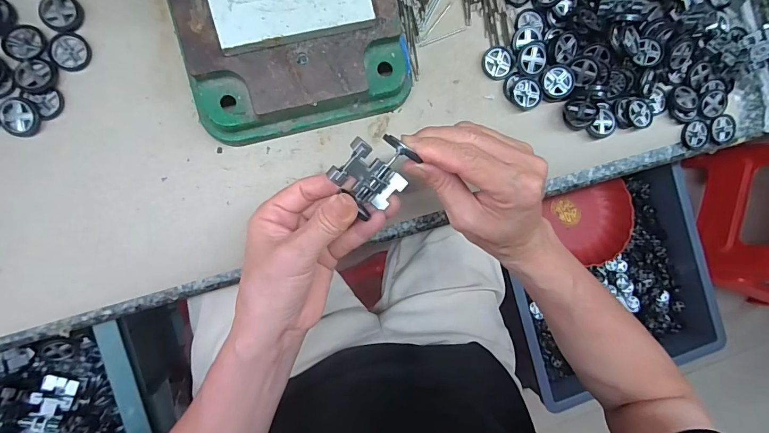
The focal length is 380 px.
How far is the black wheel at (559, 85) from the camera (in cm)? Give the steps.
Opposite edges: (557, 64), (557, 100)
True span: about 3.1 cm
Span in the image = 100 - 64 = 36 px
Depth = focal length * true span / span in the image = 380 * 3.1 / 36 = 32.7 cm
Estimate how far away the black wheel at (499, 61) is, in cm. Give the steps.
Opposite edges: (497, 46), (497, 80)
True span: about 3.0 cm
Span in the image = 80 - 46 = 34 px
Depth = focal length * true span / span in the image = 380 * 3.0 / 34 = 33.5 cm
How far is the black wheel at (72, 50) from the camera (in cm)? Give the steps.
Opposite edges: (48, 52), (91, 52)
True span: about 3.2 cm
Span in the image = 91 - 48 = 43 px
Depth = focal length * true span / span in the image = 380 * 3.2 / 43 = 28.3 cm
